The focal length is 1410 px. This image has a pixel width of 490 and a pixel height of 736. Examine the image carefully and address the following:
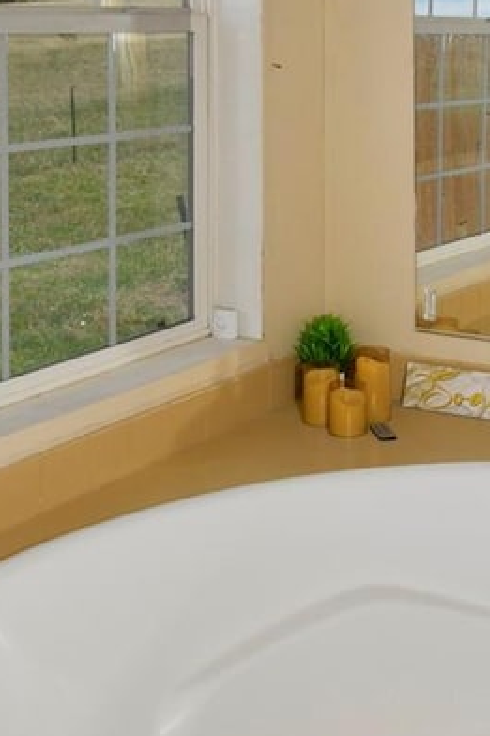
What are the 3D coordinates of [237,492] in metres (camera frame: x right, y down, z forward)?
(-0.01, 0.22, 2.54)

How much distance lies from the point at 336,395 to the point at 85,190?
0.70 metres

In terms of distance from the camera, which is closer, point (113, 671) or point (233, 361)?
point (113, 671)

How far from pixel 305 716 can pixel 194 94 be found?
4.42 feet

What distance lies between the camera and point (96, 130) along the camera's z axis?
2835 millimetres

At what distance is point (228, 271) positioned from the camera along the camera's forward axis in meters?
3.17

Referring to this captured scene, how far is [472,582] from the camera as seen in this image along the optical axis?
2.63m

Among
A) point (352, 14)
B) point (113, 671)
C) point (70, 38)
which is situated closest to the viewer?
point (113, 671)

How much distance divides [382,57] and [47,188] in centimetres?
91

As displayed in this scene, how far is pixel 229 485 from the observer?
2.75 metres

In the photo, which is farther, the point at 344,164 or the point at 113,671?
the point at 344,164

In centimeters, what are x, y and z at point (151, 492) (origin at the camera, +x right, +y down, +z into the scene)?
(-18, 24, 270)

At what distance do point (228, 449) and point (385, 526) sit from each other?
47 cm

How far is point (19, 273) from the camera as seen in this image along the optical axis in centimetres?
271

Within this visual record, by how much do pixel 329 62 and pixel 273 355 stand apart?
0.70m

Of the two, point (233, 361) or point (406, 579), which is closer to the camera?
point (406, 579)

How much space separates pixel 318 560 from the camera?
2.59 metres

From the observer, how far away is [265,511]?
100 inches

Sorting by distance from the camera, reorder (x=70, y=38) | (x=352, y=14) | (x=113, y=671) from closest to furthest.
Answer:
(x=113, y=671) → (x=70, y=38) → (x=352, y=14)

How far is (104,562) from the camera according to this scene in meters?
2.30

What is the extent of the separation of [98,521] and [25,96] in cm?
80

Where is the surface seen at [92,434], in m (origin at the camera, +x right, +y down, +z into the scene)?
(-0.29, 0.13, 2.70)

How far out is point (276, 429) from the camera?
3.10m
